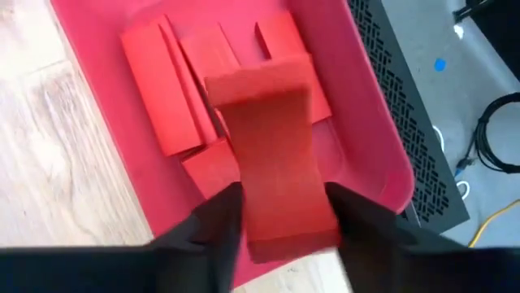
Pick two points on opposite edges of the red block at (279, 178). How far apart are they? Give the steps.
Actual span: about 6.0 cm
Edges: (257, 68), (295, 257)
Apparent span = sqrt((295 - 257)^2 + (257 - 68)^2) = 193 px
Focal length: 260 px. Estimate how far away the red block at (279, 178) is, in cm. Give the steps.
Depth = focal length * actual span / apparent span = 260 * 6.0 / 193 = 8.1 cm
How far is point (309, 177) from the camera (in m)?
0.090
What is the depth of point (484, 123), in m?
1.026
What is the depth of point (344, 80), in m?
0.152
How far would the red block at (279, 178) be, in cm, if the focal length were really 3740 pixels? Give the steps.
Depth = focal length * actual span / apparent span = 3740 * 6.0 / 193 = 116.3 cm
